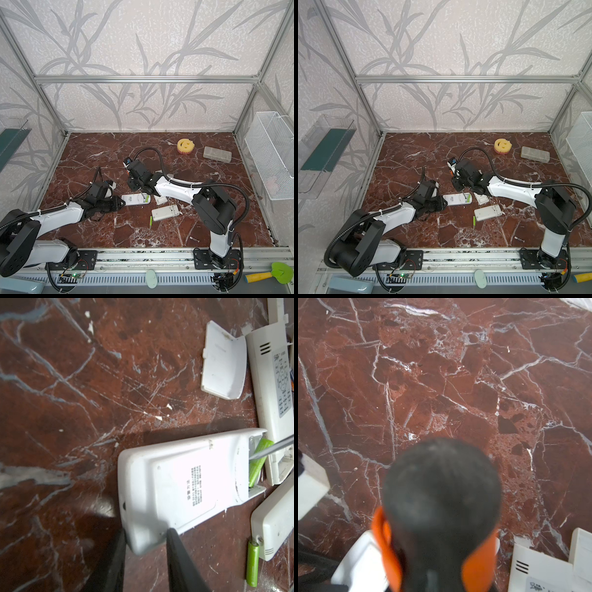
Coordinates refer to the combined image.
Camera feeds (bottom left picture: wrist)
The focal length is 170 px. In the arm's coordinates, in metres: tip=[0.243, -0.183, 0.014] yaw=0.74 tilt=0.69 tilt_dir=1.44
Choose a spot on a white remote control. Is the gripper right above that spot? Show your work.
White remote control: at (178, 481)
Spot straight below the gripper: (143, 539)
Offset right in the picture ≈ 0.017 m
Offset up in the picture ≈ 0.031 m
Picture right, in the arm's axes = (cos(yaw), sin(yaw)) = (cos(0.74), sin(0.74)) = (0.738, 0.674)
Picture up, in the arm's axes = (-sin(yaw), cos(yaw)) = (-0.674, 0.738)
Move = offset right × picture right + offset up × picture up = 0.017 × (0.738, 0.674) + 0.031 × (-0.674, 0.738) = (-0.008, 0.034) m
Target = tip + move = (0.243, -0.183) + (-0.008, 0.034) = (0.235, -0.149) m
Length of the move = √((-0.008)² + 0.034²) = 0.035 m
Lined up (within 0.02 m)? 0.035 ≥ 0.02, so no
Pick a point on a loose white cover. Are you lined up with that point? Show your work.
Loose white cover: at (223, 361)
Spot straight below the gripper: (143, 539)
Offset right in the picture ≈ 0.081 m
Offset up in the picture ≈ 0.113 m
Picture right, in the arm's axes = (cos(yaw), sin(yaw)) = (cos(0.74), sin(0.74)) = (0.738, 0.674)
Picture up, in the arm's axes = (-sin(yaw), cos(yaw)) = (-0.674, 0.738)
Move = offset right × picture right + offset up × picture up = 0.081 × (0.738, 0.674) + 0.113 × (-0.674, 0.738) = (-0.016, 0.138) m
Target = tip + move = (0.243, -0.183) + (-0.016, 0.138) = (0.227, -0.045) m
Length of the move = √((-0.016)² + 0.138²) = 0.139 m
Lined up (within 0.02 m)? 0.139 ≥ 0.02, so no
